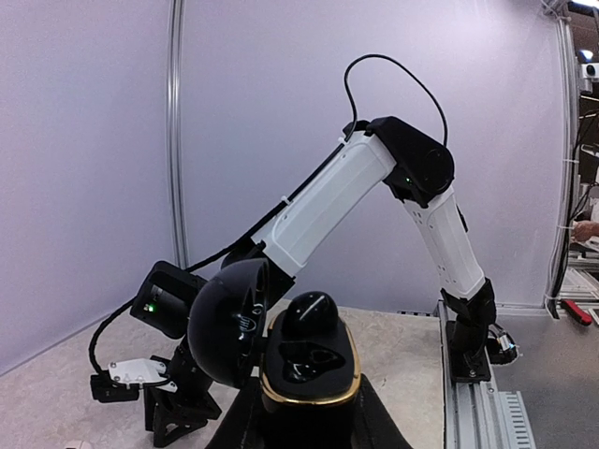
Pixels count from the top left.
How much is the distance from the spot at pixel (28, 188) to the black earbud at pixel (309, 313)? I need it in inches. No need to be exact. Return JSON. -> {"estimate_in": 26}
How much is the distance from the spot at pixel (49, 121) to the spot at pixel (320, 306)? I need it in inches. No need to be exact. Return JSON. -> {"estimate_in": 28}
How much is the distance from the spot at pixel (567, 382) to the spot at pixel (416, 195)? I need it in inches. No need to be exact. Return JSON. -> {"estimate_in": 17}
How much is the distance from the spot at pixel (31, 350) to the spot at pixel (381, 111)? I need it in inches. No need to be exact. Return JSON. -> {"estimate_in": 36}
